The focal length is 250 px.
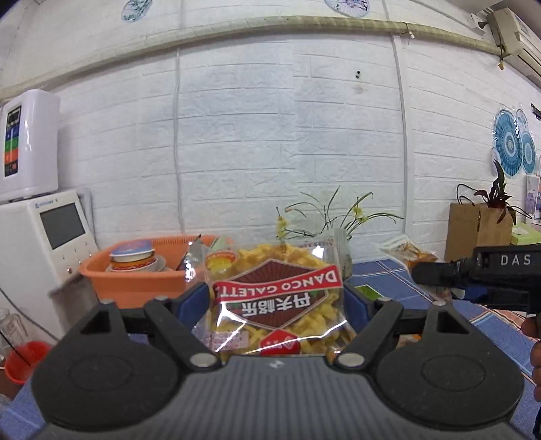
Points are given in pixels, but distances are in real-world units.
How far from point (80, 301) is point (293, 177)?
0.720 metres

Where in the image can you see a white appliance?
(41, 250)

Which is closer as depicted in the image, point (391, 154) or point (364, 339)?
point (364, 339)

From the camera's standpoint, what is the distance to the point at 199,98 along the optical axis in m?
0.598

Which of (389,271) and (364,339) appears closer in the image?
(364,339)

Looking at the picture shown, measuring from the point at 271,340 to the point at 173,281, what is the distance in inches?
13.45

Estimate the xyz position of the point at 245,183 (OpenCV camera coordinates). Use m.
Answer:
(-0.087, -0.110, 0.661)

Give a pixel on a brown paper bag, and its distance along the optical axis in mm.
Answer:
(480,230), 618 mm

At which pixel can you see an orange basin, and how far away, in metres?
(135,274), 0.388 metres

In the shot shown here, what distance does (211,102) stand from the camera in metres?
0.605

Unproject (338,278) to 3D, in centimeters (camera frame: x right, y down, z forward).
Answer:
(3.3, 3.0, 13.6)

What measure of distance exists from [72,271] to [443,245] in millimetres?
1170

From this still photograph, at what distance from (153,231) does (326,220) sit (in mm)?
493

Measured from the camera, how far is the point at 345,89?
2.103 feet

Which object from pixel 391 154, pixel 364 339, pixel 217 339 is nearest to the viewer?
pixel 364 339

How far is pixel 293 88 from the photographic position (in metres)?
0.624

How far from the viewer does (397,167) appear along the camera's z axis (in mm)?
707

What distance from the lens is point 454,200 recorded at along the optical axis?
75.7 centimetres

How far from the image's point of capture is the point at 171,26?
20.72 inches

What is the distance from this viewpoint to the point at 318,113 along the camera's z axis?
2.123ft
